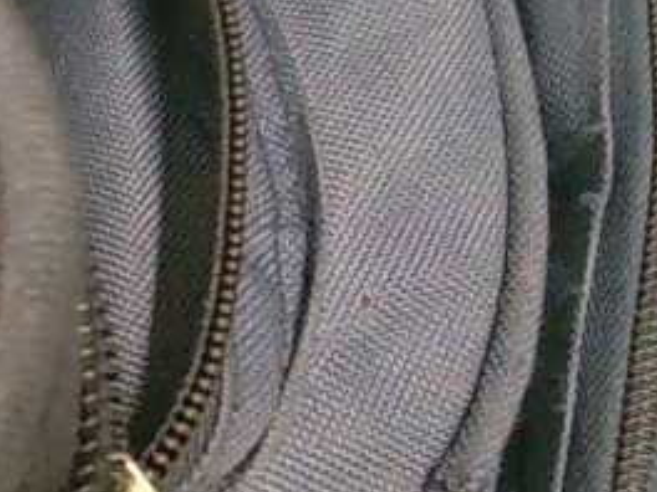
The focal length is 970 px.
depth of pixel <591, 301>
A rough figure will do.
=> Around 0.12m.
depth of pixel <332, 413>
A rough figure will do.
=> Around 0.10m.
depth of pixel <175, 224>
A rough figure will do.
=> Around 0.10m.
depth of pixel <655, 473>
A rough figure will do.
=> Around 0.11m.
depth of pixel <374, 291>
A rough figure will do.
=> Around 0.11m.
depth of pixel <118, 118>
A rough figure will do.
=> Around 0.10m.
